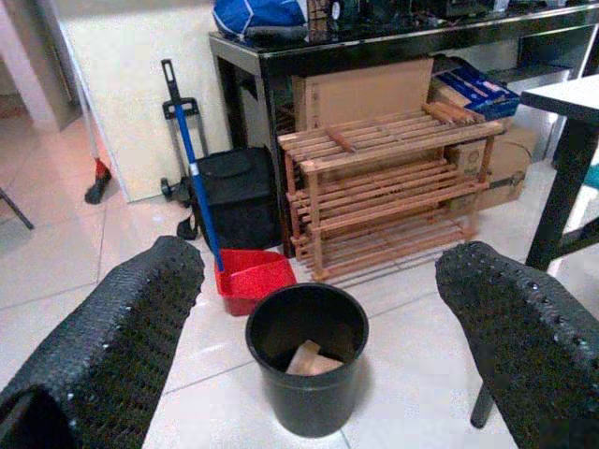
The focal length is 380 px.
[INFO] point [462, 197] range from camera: 1.33 m.
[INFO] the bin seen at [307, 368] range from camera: 0.89 m.
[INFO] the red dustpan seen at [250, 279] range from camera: 1.20 m.
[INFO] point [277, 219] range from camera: 1.28 m.
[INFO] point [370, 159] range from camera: 0.93 m.
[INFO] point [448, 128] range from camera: 1.03 m.
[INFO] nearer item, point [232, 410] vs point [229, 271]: Point [232, 410].
